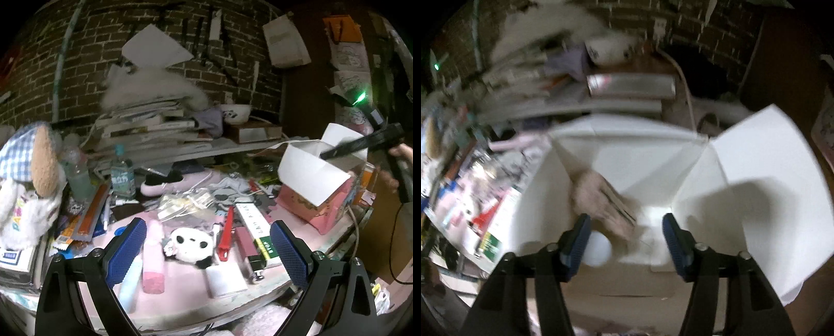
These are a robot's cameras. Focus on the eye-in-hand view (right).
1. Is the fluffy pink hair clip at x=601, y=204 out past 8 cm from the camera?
yes
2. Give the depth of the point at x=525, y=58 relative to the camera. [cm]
approximately 24.3 cm
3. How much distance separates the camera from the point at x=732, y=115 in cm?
approximately 27.2 cm
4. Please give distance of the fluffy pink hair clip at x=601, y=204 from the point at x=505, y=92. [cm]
approximately 36.2 cm
